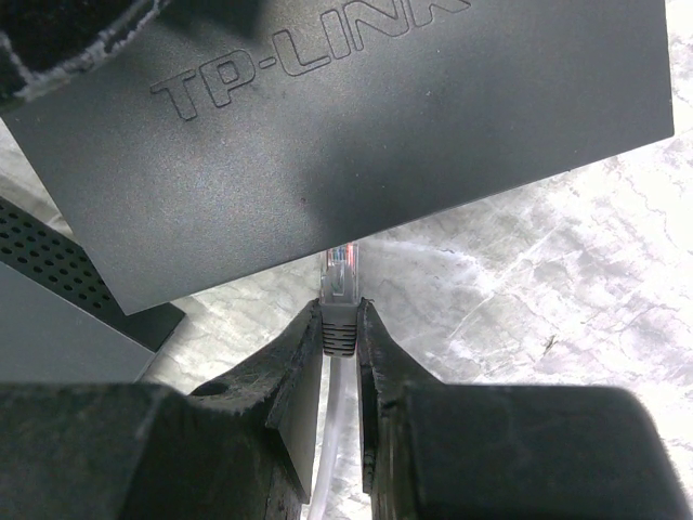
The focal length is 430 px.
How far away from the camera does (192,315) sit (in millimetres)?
158

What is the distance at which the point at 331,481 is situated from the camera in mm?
189

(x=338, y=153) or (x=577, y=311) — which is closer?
(x=338, y=153)

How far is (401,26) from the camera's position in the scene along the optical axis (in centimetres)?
9.6

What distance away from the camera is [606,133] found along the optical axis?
0.10 meters

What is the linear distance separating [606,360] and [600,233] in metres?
0.05

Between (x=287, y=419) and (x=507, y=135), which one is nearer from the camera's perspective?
(x=287, y=419)

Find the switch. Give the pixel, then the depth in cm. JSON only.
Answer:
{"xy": [357, 141], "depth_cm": 10.6}

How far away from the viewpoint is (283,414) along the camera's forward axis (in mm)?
68

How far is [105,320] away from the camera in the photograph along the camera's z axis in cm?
13.3

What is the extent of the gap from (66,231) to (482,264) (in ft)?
0.47

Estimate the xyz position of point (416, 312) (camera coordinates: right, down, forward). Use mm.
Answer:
(22, 20, 154)

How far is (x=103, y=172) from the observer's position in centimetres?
11.1

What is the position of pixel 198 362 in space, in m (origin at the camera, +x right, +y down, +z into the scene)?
(-0.061, 0.041, 0.166)

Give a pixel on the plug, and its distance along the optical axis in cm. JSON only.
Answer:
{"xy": [340, 271], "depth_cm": 14.4}

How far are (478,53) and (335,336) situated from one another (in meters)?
0.10

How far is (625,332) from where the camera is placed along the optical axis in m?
0.15

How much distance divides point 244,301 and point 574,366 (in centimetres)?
12.6

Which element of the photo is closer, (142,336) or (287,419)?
(287,419)
